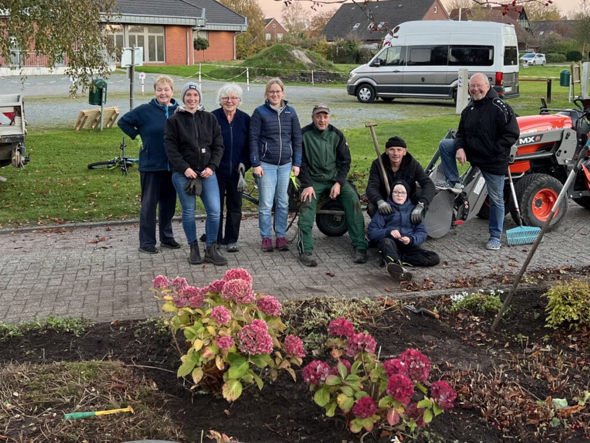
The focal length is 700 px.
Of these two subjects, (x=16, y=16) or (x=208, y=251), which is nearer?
(x=208, y=251)

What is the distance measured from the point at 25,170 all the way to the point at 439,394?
1005 cm

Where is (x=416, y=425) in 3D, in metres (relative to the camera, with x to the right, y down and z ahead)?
(0.59, 1.00, 3.43)

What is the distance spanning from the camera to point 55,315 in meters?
5.57

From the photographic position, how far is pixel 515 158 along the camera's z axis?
8.25m

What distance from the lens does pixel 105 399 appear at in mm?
3851

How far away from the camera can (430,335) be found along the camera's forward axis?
194 inches

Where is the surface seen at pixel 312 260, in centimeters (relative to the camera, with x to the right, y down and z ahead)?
(18, 39, 705)

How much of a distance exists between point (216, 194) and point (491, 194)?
9.87 ft

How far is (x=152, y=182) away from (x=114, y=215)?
78.9 inches

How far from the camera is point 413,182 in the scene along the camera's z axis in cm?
734

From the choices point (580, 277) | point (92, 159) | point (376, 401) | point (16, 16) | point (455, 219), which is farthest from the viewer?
point (92, 159)

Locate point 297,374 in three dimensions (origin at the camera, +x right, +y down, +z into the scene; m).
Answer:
(0.02, 0.93, 4.27)

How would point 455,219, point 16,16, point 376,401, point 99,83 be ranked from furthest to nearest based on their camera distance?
1. point 99,83
2. point 16,16
3. point 455,219
4. point 376,401

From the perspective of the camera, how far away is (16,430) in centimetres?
353

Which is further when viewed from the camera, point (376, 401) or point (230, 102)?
point (230, 102)

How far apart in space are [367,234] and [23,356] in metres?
3.79

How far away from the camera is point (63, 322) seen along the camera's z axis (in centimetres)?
515

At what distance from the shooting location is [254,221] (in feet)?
29.8

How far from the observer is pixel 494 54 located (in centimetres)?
2482

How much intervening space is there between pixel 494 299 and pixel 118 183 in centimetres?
715

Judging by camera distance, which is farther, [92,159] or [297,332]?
[92,159]

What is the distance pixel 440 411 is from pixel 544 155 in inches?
231
